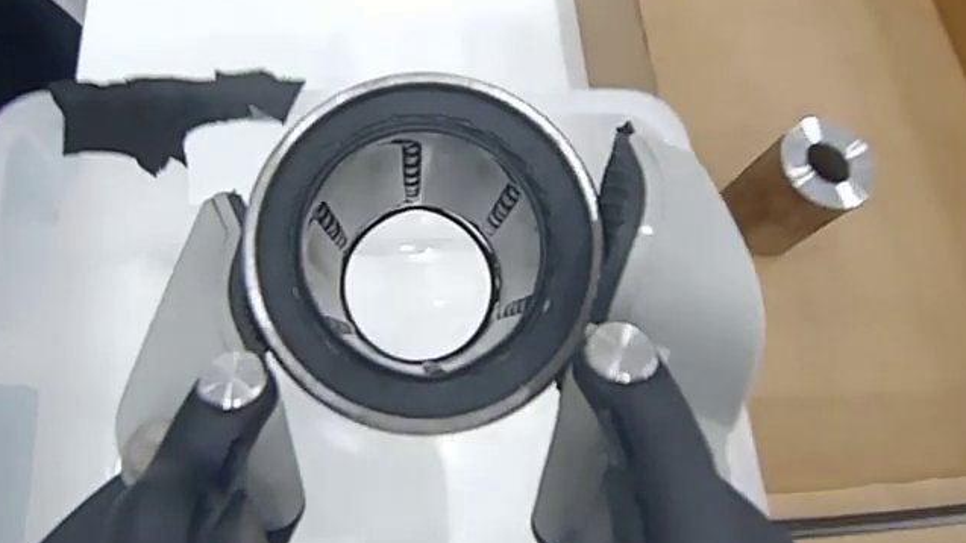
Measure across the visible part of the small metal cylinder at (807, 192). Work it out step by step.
Physical size ≈ 3.5 cm
Opposite edges: (777, 144), (826, 224)
Apparent size = √((826 - 777)² + (224 - 144)²) = 94 px
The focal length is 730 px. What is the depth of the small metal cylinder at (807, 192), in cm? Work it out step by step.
Depth = focal length × physical size / apparent size = 730 × 3.5 / 94 = 27.2 cm
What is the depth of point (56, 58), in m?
0.539
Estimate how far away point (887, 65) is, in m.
0.356
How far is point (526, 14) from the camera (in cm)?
35.1
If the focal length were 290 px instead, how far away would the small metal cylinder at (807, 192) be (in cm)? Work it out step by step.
Depth = focal length × physical size / apparent size = 290 × 3.5 / 94 = 10.8 cm
